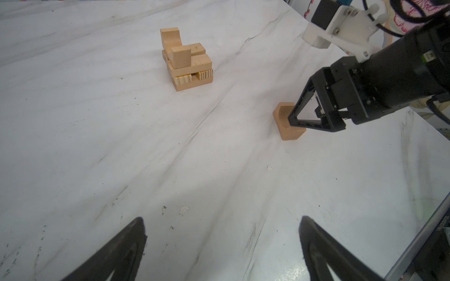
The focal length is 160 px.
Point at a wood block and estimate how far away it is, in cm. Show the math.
Location: (196, 82)
Edge pixels: (173, 85), (212, 80)
Apparent span = √((212 - 173)² + (85 - 80)²) = 39 px
Physical span ≈ 7.7 cm
Distance = focal length · physical span / apparent span = 160 · 7.7 / 39 = 31.6 cm
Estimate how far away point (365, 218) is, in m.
0.24
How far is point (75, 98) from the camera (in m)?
0.25
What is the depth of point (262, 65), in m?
0.38
